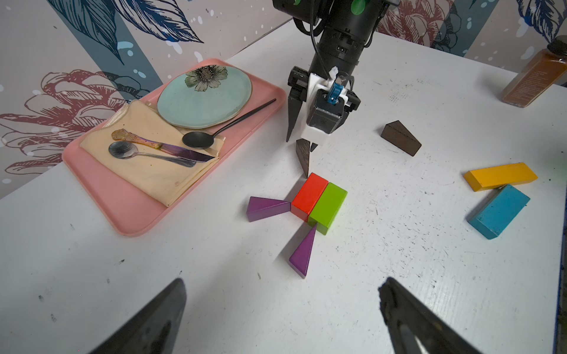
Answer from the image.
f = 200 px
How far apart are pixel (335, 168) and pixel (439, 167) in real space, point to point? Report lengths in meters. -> 0.173 m
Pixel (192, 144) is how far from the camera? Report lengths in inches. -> 13.8 in
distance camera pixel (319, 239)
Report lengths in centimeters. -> 28.0 cm
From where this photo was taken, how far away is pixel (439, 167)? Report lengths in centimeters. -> 33.4 cm
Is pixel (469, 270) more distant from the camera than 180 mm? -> yes
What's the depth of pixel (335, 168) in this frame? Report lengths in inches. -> 13.5 in
